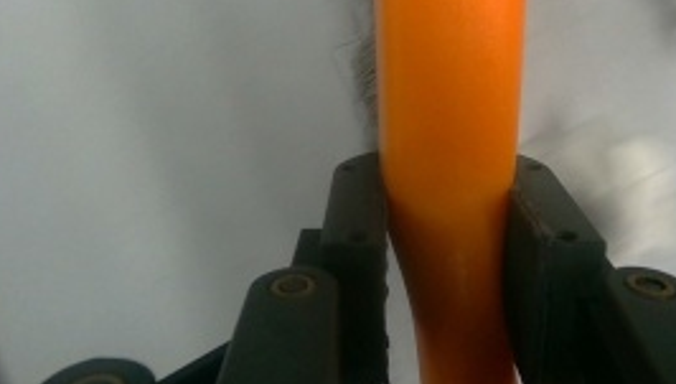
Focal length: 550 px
How far into the scene is the surface at (x=481, y=227), counting from the camera, in cm? Tell me briefly. -> 9 cm, roughly.
What's the depth to the surface at (x=491, y=136), in cm? Tell me briefly. -> Around 9 cm.
Give me the depth of the surface at (x=161, y=342). Measure in cm. Tell me briefly. -> 18 cm, roughly.
